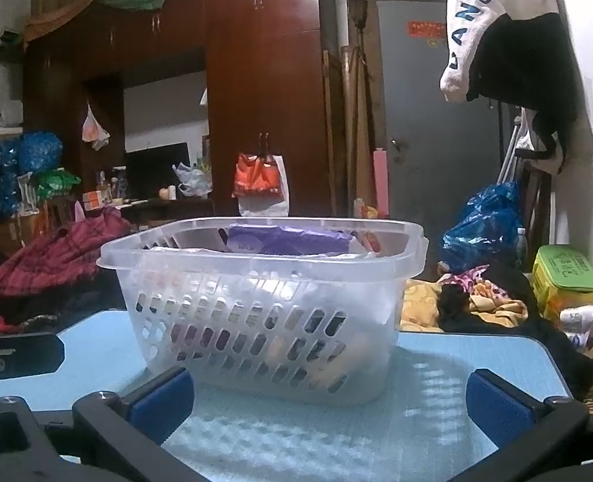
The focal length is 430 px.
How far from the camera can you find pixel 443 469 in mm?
240

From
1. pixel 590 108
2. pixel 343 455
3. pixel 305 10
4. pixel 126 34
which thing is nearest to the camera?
pixel 343 455

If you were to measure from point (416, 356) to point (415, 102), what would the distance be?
8.005 feet

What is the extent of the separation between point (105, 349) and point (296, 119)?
2219 millimetres

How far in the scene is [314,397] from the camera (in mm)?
335

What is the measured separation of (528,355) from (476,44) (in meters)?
1.03

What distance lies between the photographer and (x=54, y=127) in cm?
301.0

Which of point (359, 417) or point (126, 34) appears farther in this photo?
point (126, 34)

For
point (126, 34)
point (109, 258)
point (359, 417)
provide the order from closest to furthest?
point (359, 417)
point (109, 258)
point (126, 34)

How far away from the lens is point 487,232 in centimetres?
149.2

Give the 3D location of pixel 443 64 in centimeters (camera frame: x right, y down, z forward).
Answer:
(89.9, -113.1, 245.2)

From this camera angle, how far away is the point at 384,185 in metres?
2.74

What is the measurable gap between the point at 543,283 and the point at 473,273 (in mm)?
259

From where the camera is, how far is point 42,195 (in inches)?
108.41

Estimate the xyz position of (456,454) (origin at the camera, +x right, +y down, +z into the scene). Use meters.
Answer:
(0.107, 0.144, 0.252)

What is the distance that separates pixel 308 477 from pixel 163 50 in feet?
9.66

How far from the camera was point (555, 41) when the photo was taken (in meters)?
1.10

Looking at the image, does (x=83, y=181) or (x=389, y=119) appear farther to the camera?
(x=83, y=181)

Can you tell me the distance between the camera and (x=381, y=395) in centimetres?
33.7

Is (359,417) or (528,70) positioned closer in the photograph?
(359,417)

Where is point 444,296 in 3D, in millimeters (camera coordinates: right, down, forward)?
(424, 155, 1182)

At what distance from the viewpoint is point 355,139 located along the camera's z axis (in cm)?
271.0

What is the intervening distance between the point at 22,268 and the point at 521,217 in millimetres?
1882
